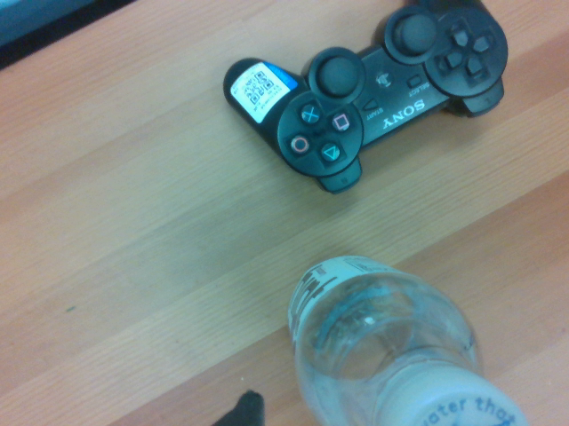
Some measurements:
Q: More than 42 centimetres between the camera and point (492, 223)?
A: no
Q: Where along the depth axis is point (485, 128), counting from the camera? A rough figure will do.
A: 33 centimetres
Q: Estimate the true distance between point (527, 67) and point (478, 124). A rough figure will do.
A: 5 centimetres
